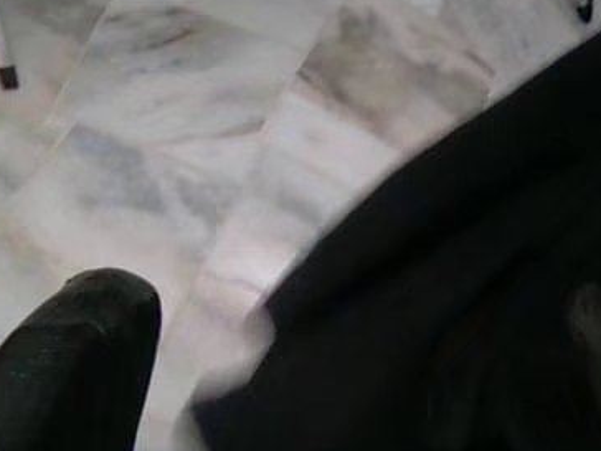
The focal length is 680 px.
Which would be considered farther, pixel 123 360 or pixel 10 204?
pixel 10 204

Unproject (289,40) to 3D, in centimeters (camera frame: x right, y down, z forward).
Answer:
(-1.6, -29.9, 109.5)

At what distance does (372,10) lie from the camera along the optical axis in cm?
117.2

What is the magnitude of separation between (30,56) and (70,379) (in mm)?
1023

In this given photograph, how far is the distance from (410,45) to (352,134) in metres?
0.243

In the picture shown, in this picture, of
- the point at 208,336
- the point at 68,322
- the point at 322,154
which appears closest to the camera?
the point at 68,322

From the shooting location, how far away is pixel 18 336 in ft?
0.242

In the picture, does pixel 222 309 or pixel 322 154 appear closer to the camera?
pixel 222 309

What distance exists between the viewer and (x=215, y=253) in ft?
2.810

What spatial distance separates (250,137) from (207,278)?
0.234m

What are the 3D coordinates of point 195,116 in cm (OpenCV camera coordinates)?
(-14.9, -15.5, 97.1)

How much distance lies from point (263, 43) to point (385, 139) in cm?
25.8

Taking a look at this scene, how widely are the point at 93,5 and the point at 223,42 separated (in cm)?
21.0

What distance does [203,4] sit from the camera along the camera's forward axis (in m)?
1.112

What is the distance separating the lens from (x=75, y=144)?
91.5cm

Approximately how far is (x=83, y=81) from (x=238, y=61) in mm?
231

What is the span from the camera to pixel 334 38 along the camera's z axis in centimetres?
111.3

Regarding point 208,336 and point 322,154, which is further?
point 322,154

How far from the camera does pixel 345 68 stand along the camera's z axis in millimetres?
1077

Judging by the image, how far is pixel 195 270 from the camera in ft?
2.761

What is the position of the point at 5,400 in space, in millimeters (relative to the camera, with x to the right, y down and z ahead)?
(-28, 16, 63)

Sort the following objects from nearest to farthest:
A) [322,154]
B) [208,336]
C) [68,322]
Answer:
1. [68,322]
2. [208,336]
3. [322,154]

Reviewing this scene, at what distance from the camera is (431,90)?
42.48 inches
